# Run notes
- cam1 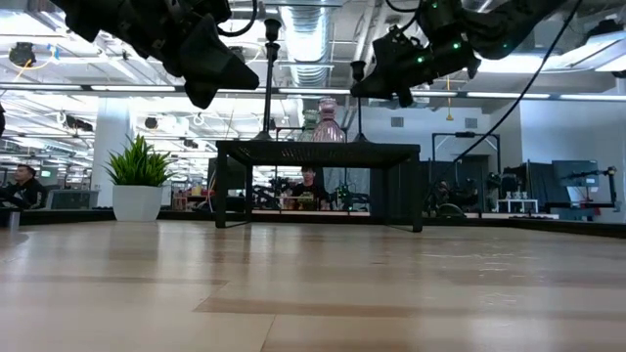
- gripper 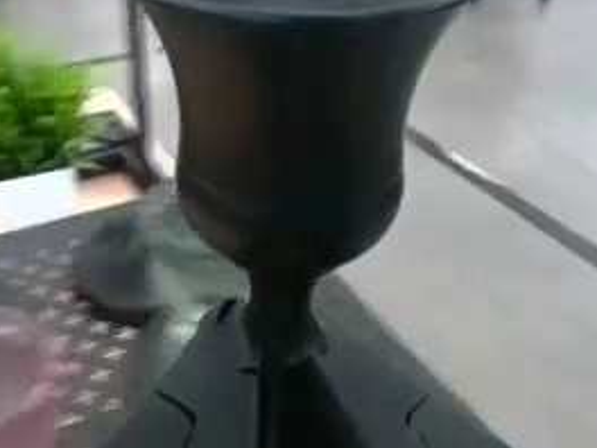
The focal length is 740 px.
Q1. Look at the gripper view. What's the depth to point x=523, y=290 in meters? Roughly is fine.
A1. 1.9 m

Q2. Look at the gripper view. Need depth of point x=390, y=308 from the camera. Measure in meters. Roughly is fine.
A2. 1.8 m

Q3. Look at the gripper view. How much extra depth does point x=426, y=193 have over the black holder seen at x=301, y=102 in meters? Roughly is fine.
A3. 2.1 m

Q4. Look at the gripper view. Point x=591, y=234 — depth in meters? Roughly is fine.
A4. 2.1 m

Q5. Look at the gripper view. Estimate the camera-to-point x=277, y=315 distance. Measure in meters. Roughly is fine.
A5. 0.1 m

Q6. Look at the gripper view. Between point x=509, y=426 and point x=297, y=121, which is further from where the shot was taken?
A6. point x=509, y=426

